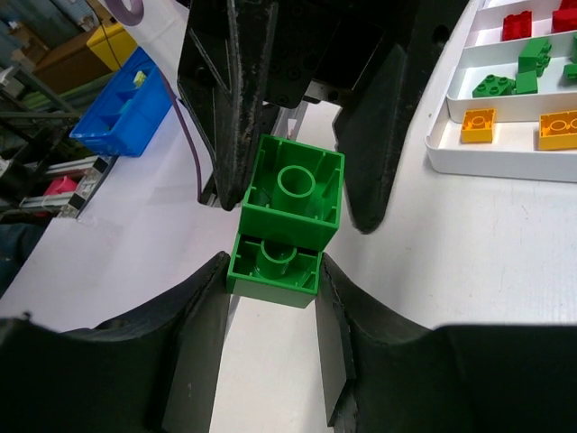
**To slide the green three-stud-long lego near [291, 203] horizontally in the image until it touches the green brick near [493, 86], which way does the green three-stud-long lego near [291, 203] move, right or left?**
right

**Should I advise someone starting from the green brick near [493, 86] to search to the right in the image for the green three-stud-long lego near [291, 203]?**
no

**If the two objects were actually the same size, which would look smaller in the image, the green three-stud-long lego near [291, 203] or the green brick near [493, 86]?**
the green brick

